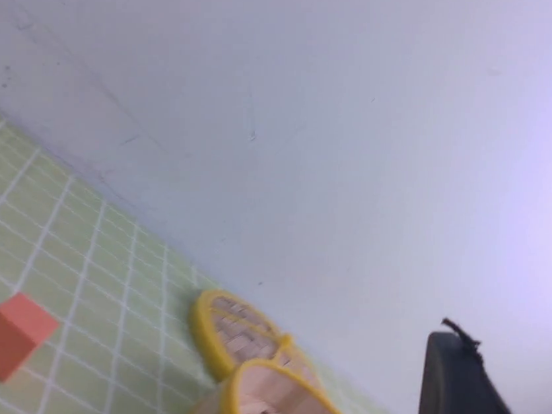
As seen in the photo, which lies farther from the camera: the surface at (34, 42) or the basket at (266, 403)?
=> The surface at (34, 42)
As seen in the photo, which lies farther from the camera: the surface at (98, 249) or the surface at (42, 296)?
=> The surface at (98, 249)
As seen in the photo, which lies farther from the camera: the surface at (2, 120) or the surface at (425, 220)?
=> The surface at (425, 220)
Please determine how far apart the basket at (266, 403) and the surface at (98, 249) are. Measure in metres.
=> 0.244 m
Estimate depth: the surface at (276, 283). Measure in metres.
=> 0.859 m
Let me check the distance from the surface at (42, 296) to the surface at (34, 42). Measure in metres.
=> 0.321 m
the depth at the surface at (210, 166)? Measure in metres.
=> 0.770 m
